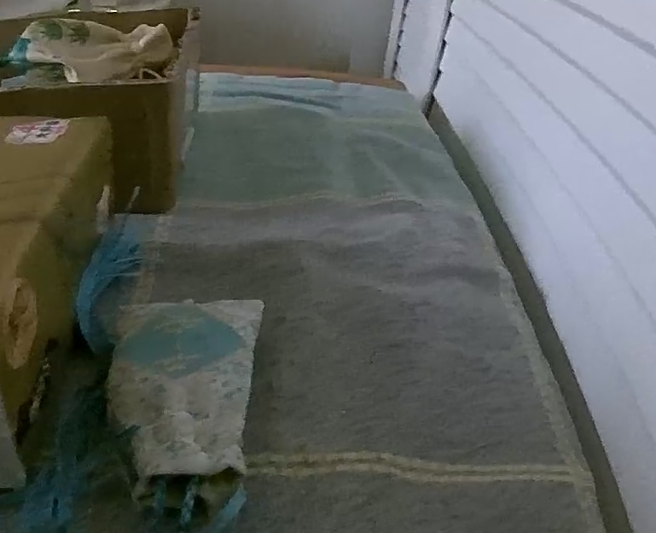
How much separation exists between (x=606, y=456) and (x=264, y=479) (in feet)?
0.392

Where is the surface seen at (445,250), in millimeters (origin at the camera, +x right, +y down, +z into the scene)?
(50, -8, 268)

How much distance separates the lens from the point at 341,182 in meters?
0.309

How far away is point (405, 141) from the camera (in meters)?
0.374

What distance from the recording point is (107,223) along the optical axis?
241 mm

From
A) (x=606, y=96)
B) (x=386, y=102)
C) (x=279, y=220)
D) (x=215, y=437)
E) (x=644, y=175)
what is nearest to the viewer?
(x=215, y=437)

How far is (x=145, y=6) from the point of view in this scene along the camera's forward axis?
81.2 cm

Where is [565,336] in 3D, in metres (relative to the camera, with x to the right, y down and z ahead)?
(0.097, 0.025, 0.246)

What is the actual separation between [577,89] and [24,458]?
0.251 meters

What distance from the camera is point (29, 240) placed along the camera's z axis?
15.1 centimetres

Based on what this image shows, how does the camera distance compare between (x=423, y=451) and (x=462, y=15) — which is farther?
(x=462, y=15)

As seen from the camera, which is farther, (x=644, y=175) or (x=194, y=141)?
(x=194, y=141)

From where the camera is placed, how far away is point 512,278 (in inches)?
11.56

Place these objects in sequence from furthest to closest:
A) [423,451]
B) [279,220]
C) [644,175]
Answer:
[279,220] > [644,175] > [423,451]

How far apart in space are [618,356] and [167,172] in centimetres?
19.1

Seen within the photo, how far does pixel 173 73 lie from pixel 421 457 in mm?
176

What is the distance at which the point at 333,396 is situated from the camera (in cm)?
19.1

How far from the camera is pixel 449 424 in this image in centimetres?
18.9

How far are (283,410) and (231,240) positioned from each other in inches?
3.65

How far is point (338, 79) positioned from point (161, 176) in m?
0.241

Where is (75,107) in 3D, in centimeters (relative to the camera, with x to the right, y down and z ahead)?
(-9.8, -6.7, 23.4)

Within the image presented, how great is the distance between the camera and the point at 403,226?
279 mm

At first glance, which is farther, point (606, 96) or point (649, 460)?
point (606, 96)
